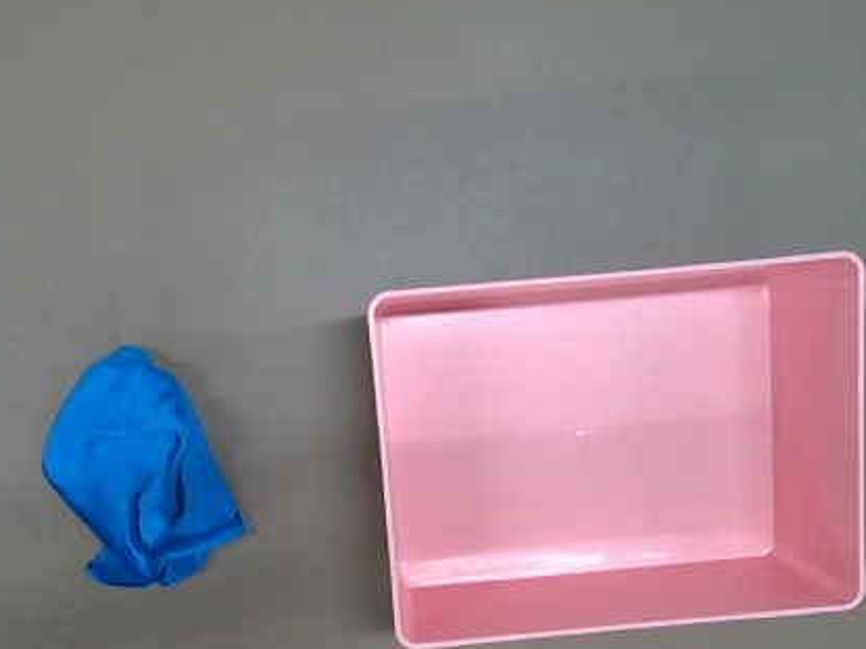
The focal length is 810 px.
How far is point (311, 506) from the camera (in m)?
0.639
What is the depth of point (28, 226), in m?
0.609
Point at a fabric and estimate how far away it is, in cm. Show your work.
Location: (126, 462)
Endpoints: (87, 371), (180, 579)
Size in the image = sqrt((180 - 87)^2 + (579 - 371)^2) = 228 px
True size ≈ 17.5 cm
Distance from the camera = focal length * true size / size in the image = 810 * 17.5 / 228 = 62.2 cm
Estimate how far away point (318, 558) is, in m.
0.645
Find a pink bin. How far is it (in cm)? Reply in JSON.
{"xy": [622, 451], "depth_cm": 63.0}
